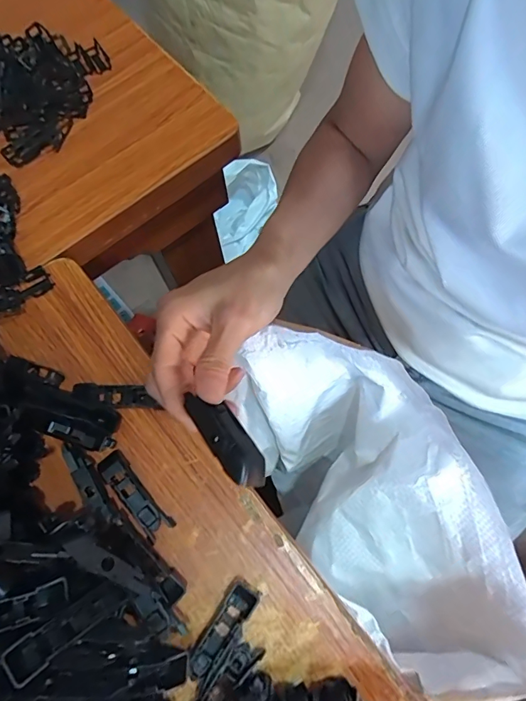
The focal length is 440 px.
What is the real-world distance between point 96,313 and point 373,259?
0.806 ft

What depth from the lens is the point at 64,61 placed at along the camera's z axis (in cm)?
43.4

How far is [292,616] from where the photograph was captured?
0.934ft

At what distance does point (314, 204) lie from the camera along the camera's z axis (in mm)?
333

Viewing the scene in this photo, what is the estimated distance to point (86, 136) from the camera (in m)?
0.415

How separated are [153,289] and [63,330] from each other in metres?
0.700

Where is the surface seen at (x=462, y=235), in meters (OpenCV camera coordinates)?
(0.122, -0.070, 0.267)

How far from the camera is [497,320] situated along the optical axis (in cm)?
30.0

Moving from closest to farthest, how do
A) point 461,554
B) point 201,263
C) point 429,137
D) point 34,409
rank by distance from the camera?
1. point 429,137
2. point 34,409
3. point 461,554
4. point 201,263

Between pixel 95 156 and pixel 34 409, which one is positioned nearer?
pixel 34 409

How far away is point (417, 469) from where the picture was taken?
0.384 meters

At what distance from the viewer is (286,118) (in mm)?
1077

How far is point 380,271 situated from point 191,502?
0.828 ft

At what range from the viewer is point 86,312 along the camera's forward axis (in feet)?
1.167

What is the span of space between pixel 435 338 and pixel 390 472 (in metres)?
0.134

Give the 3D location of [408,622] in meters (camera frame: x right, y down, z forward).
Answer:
(0.130, 0.242, 0.390)

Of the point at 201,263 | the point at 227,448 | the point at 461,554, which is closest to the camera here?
the point at 227,448

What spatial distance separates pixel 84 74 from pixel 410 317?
15.64 inches

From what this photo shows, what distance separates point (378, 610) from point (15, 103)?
1.916ft

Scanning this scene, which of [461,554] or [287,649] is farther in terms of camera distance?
[461,554]

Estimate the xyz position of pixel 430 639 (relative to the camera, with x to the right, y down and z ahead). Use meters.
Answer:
(0.145, 0.251, 0.380)

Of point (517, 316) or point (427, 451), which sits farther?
point (427, 451)

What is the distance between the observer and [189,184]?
16.52 inches
